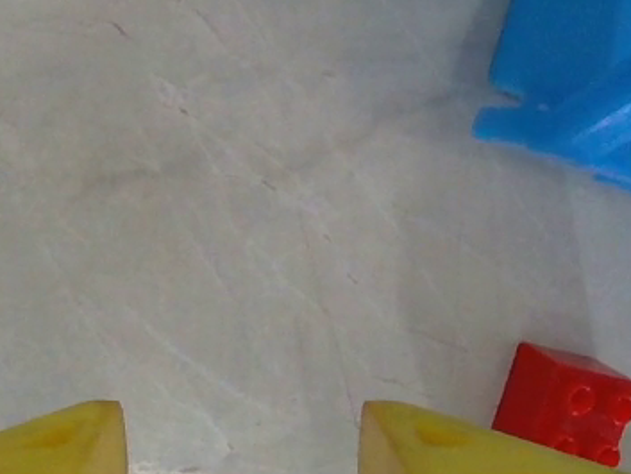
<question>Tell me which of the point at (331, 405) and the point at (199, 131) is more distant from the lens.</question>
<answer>The point at (331, 405)</answer>
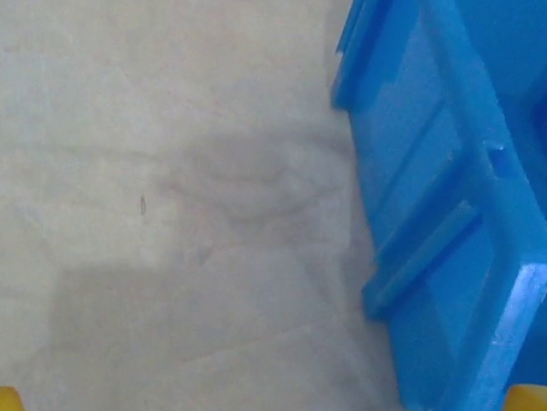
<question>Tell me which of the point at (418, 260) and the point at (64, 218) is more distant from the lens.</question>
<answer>The point at (64, 218)</answer>
